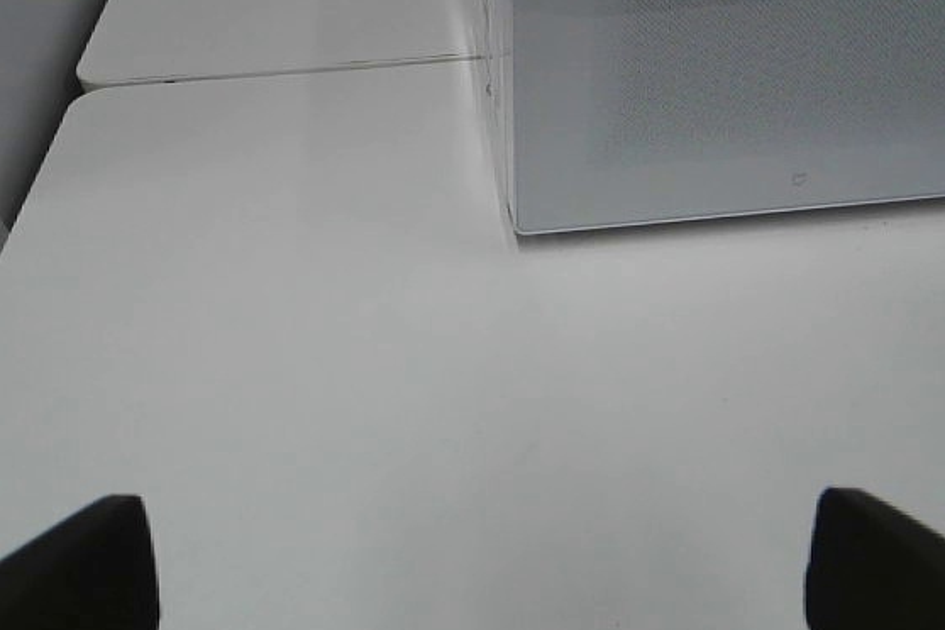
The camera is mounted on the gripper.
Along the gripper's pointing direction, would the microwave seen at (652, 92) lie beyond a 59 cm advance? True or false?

False

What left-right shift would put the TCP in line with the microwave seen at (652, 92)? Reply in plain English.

The arm's lateral step to align the jaws with the microwave seen at (652, 92) is 3.8 in right.

